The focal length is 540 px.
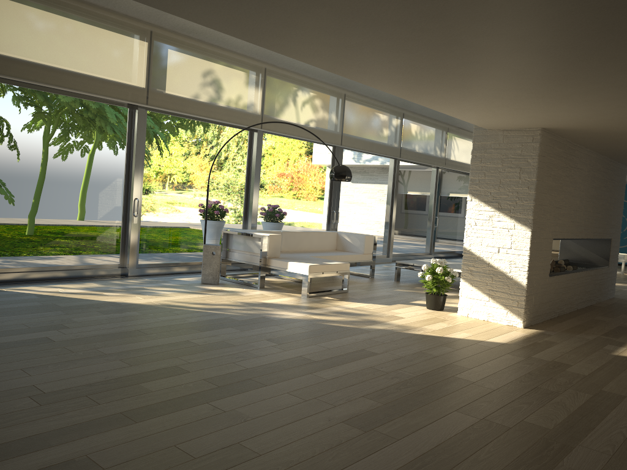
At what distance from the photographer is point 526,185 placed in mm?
5290

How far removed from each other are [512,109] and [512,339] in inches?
78.2

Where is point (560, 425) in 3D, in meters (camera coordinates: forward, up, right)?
(2.85, -1.04, 1.29)

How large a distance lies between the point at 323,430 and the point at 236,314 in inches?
99.3

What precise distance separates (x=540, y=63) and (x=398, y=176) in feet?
25.3

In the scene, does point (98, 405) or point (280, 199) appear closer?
point (98, 405)

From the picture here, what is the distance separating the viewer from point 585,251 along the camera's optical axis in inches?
312

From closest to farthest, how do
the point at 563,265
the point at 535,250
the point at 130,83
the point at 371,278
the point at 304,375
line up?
1. the point at 304,375
2. the point at 535,250
3. the point at 130,83
4. the point at 563,265
5. the point at 371,278

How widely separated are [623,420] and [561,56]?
6.62ft

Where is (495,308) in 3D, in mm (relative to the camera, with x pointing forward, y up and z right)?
(5489, -810, 1835)

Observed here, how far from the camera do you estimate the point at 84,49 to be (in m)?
5.88

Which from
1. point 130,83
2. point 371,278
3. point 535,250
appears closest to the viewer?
point 535,250

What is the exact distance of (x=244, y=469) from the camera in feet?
7.02

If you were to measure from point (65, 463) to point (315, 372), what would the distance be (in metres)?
1.67

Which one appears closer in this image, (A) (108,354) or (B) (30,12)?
(A) (108,354)

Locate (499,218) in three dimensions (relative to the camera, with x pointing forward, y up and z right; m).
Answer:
(5.47, 0.09, 1.88)

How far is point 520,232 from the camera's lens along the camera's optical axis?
5.32 metres

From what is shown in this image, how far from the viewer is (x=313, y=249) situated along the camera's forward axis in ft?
26.3

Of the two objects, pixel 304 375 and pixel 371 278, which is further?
pixel 371 278

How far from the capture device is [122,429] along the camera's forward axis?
7.92ft

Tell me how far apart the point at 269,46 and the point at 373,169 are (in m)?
7.19

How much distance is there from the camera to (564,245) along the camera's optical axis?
8100mm

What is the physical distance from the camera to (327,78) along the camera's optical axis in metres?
8.54
